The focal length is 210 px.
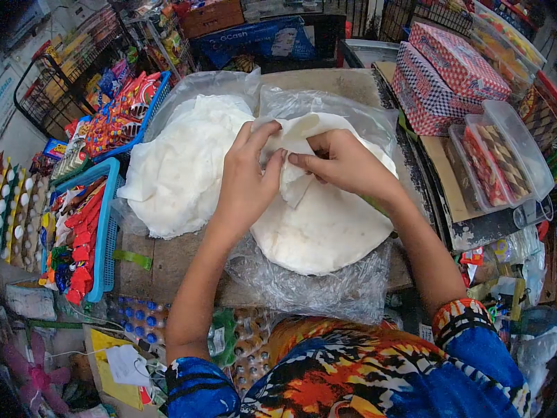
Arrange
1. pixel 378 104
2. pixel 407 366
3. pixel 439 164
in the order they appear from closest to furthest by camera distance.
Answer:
pixel 407 366
pixel 439 164
pixel 378 104

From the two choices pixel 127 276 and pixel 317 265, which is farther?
pixel 127 276

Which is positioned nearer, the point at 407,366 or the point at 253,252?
the point at 407,366

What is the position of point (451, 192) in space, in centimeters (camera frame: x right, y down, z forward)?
(30.5, -3.0, 28.7)

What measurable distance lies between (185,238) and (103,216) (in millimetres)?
181

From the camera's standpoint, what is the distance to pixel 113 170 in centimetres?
33.6

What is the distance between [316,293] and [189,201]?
0.772 feet

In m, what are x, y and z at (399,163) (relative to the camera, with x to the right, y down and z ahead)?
(0.219, -0.084, 0.339)

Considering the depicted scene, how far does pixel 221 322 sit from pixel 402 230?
527 mm

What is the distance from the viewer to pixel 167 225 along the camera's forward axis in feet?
1.08

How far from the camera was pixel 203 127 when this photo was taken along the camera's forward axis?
14.61 inches

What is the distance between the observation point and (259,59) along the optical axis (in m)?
1.53

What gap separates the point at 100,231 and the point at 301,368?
39.8 cm

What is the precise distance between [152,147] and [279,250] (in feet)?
1.02

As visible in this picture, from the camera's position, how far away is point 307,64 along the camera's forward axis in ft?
5.10

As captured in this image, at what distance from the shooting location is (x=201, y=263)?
0.23 metres

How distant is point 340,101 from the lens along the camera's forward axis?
14.00 inches

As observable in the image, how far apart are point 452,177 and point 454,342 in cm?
28.3

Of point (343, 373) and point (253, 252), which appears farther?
point (253, 252)

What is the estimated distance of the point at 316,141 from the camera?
0.796 ft

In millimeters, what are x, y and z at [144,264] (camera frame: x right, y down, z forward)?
(-246, 99, 326)

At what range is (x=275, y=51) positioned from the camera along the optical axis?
1.47m

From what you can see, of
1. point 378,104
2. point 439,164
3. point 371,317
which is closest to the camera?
point 371,317
